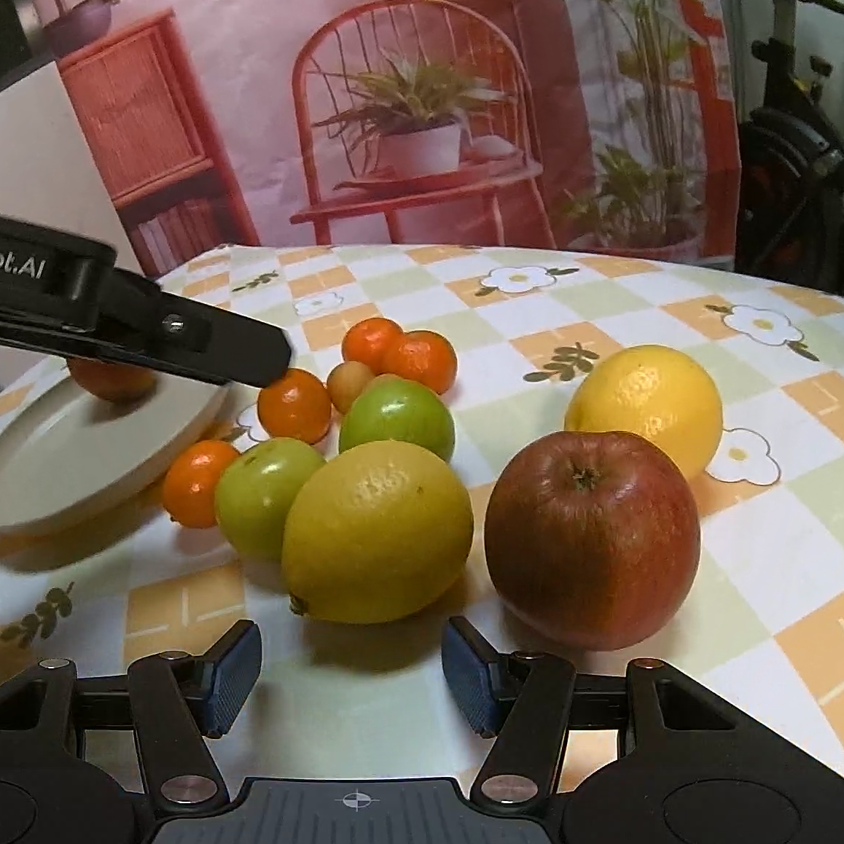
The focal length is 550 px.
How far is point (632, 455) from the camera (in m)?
0.132
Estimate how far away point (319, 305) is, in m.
0.407
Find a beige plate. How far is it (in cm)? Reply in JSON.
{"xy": [73, 455], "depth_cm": 32.8}
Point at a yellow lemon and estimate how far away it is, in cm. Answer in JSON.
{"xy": [652, 392], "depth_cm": 16.2}
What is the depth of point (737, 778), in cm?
4.9
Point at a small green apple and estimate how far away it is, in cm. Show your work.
Location: (256, 490)
Endpoints: (235, 549), (287, 438)
Size in the image = √((287 - 235)² + (549 - 438)²) = 123 px
Physical size ≈ 4.6 cm
Distance from the camera = focal length × physical size / size in the image = 550 × 4.6 / 123 = 20.6 cm
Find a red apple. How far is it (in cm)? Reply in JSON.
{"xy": [592, 520], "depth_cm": 12.7}
